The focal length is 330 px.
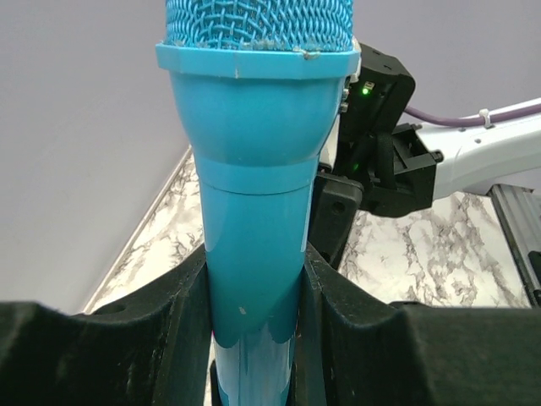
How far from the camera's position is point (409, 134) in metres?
0.307

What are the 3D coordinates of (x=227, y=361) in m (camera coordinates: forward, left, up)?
(0.124, 0.017, -0.058)

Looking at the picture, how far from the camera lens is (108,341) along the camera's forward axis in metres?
0.047

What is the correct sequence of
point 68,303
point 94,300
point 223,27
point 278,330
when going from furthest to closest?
point 94,300, point 68,303, point 278,330, point 223,27

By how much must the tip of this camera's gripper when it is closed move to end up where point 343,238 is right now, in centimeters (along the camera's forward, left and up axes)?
(4.5, -4.8, 0.0)

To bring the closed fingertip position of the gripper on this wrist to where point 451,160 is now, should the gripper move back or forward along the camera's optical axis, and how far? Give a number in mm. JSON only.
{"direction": "forward", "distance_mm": 131}

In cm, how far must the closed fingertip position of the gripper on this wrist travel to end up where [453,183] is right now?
22.9

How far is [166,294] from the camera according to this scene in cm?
8.6

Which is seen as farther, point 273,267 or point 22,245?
point 22,245

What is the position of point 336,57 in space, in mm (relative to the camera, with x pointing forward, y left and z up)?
(73, -14, 33)

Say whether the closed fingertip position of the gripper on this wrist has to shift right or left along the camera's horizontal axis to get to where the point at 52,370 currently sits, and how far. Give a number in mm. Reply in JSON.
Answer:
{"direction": "left", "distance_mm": 21}

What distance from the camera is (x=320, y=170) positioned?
204 mm

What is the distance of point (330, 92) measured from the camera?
0.079 meters

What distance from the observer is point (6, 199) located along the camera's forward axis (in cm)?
34.4

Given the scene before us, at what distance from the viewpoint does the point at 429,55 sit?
62.7 centimetres

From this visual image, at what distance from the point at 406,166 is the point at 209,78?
0.797 feet

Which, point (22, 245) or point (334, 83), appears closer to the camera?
point (334, 83)

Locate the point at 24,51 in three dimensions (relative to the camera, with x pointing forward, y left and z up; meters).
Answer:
(0.329, 0.249, 0.157)

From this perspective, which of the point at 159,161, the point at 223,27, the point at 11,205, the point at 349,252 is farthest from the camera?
the point at 159,161

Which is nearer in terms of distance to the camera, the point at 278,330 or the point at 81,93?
the point at 278,330

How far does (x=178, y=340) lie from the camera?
79 mm

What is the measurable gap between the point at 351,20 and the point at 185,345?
0.091 meters

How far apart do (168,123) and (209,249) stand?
64.0 cm

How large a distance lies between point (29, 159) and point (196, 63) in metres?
0.386

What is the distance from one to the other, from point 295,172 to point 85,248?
50.2 cm

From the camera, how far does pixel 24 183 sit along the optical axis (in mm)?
362

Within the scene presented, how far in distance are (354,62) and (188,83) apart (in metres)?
0.040
